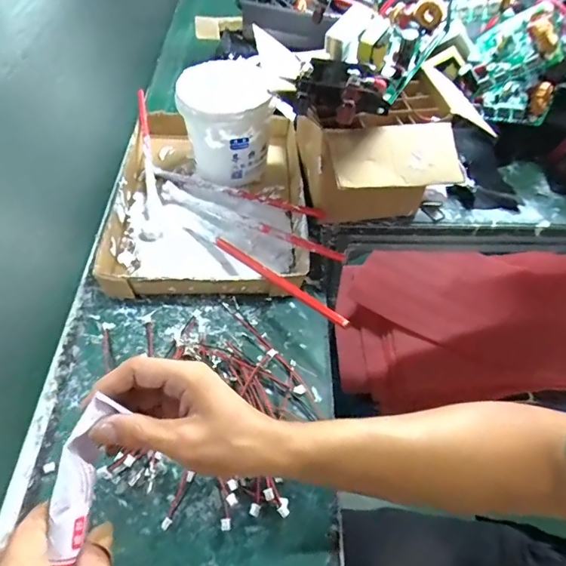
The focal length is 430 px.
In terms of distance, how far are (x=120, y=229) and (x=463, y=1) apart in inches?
26.70

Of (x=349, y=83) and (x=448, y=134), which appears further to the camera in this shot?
(x=448, y=134)

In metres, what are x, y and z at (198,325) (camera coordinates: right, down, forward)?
(-0.092, 0.046, 0.462)

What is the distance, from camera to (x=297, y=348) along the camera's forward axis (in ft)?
1.478

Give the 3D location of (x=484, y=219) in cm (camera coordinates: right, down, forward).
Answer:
(26.3, -8.3, 55.6)

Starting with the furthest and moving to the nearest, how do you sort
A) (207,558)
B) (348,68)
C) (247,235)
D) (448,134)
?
1. (247,235)
2. (448,134)
3. (348,68)
4. (207,558)

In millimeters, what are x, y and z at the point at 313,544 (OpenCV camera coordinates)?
(25, 215, 350)

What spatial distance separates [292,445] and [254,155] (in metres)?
0.396

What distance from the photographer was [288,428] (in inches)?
12.08

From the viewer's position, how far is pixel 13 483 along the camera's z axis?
0.374 m

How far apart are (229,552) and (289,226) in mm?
373

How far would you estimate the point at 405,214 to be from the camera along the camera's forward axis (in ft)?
1.863

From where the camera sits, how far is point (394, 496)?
32.6 centimetres

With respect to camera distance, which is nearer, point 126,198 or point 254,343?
point 254,343

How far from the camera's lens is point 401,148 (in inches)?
17.07

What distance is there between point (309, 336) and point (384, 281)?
24.52 inches

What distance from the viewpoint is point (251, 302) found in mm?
484

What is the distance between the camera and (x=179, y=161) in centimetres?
63.9

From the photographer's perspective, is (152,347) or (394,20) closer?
(152,347)

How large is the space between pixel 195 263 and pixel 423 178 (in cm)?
27.5

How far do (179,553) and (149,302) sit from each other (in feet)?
0.812

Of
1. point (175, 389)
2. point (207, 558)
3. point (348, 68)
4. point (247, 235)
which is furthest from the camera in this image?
point (247, 235)

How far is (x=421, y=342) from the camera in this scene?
3.113ft
